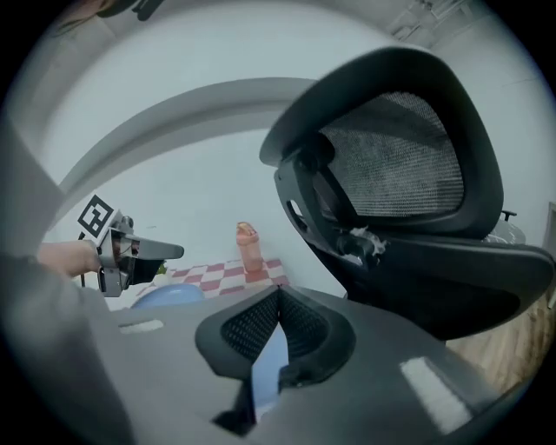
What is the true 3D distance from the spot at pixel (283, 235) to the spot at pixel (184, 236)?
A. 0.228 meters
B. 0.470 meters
B.
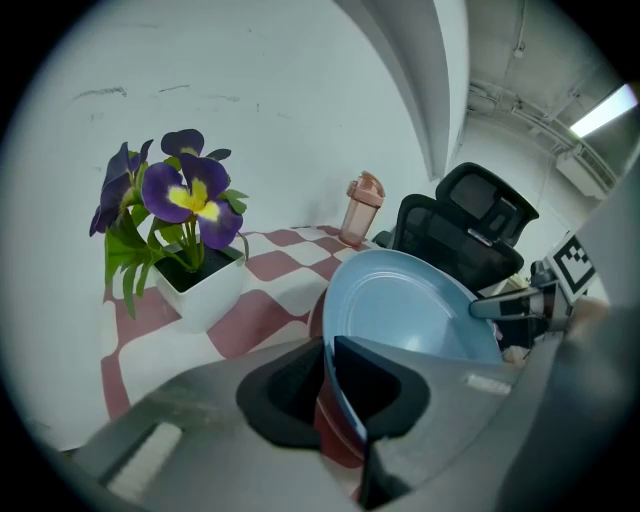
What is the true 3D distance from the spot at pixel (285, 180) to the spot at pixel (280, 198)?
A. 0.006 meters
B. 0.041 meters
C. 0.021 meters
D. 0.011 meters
B.
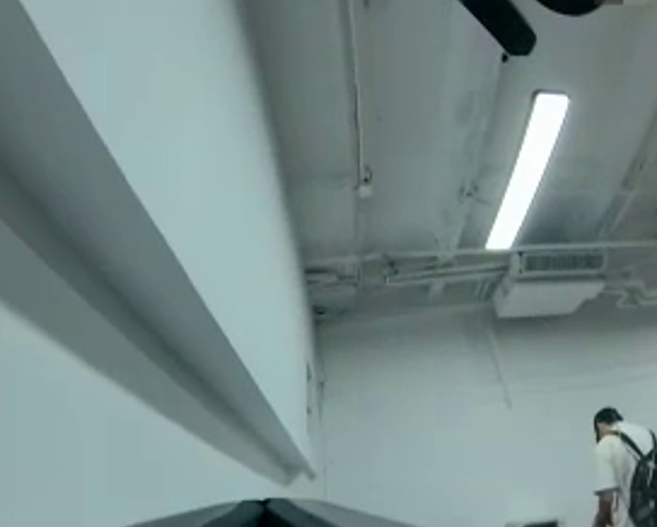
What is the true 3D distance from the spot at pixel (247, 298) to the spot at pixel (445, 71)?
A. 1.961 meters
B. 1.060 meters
A.
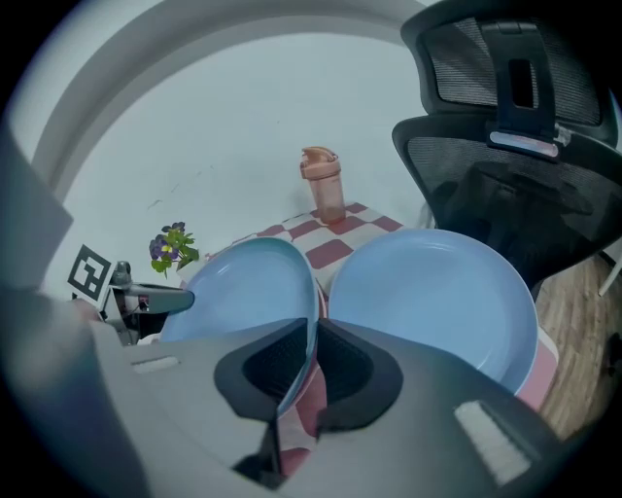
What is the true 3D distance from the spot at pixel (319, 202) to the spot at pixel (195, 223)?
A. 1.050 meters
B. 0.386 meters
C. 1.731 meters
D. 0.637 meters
B.
